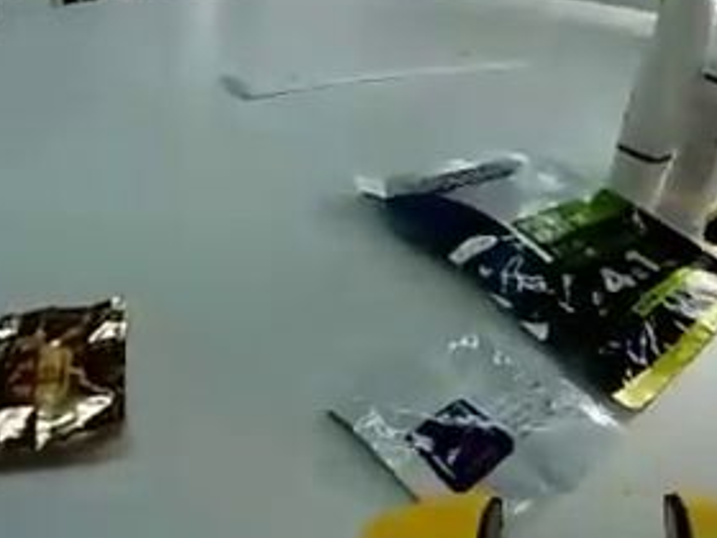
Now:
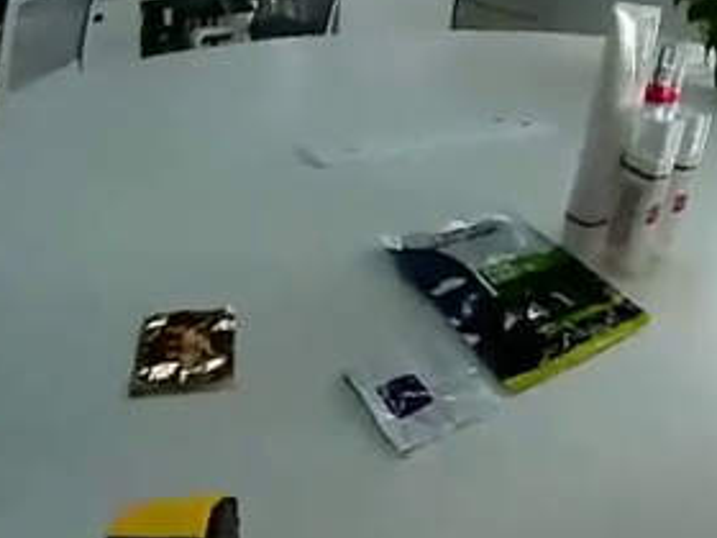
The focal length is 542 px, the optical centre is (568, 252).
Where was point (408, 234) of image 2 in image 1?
[393, 177]
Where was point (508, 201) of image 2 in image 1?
[510, 138]
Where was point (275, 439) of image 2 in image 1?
out of view
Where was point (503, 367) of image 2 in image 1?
[601, 371]
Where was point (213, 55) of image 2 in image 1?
[126, 0]
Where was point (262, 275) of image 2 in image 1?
[174, 242]
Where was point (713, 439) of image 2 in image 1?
out of view
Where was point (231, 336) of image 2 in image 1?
[120, 351]
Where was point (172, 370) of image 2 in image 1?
[23, 421]
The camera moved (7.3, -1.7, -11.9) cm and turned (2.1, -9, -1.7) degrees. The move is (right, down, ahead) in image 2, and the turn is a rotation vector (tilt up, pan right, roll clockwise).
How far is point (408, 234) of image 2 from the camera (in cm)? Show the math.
In image 1: (393, 177)
Lens distortion: too large to triangulate
Depth by eye ≈ 38.3 cm
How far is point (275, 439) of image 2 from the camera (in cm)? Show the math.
In image 1: out of view, so can't triangulate
Depth by eye ≈ 21.7 cm
